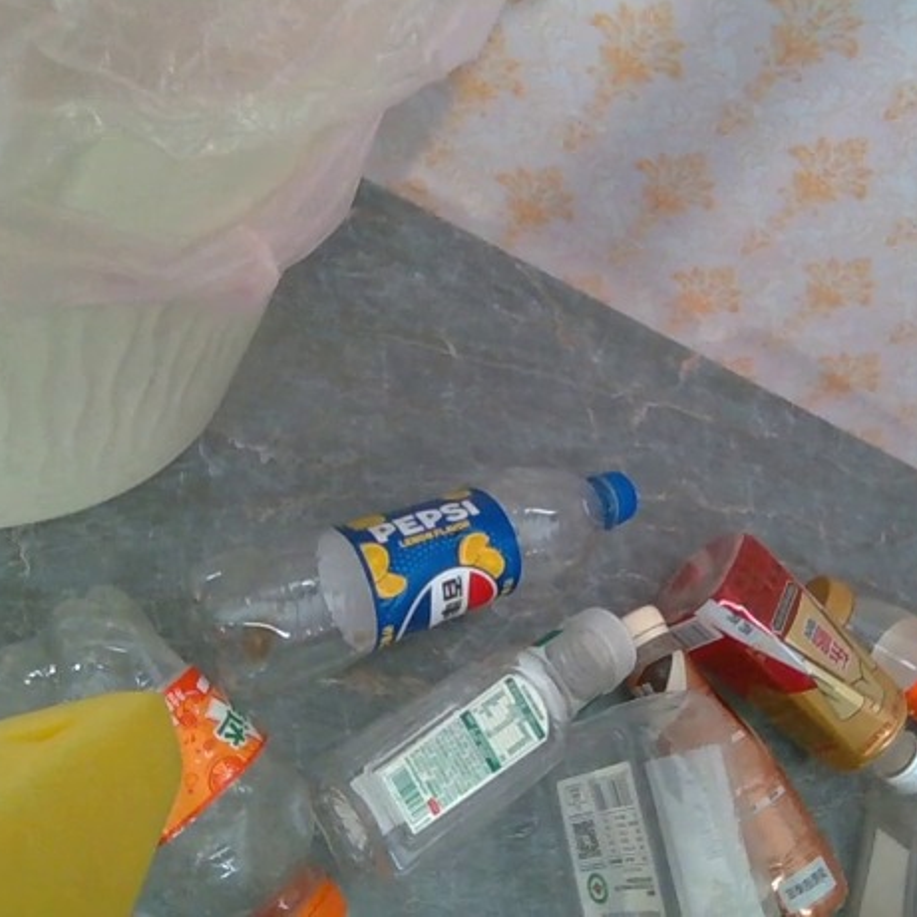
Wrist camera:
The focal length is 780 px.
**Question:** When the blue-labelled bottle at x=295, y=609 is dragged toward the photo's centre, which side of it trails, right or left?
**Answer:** left

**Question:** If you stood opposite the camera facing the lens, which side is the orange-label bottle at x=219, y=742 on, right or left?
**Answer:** right

